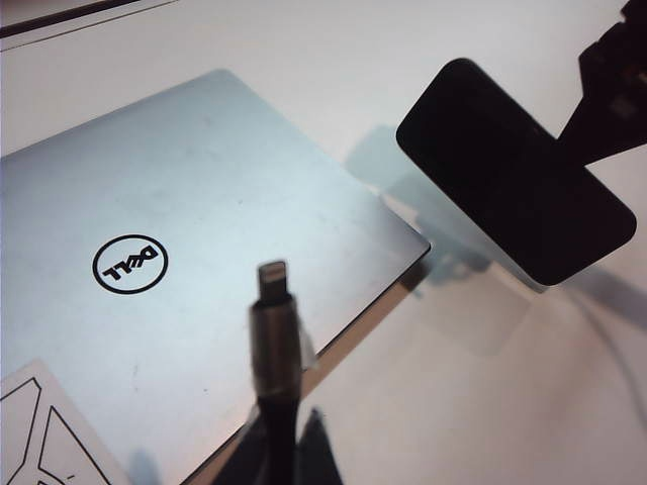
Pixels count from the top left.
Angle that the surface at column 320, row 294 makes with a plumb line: 89 deg
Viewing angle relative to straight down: 36 deg
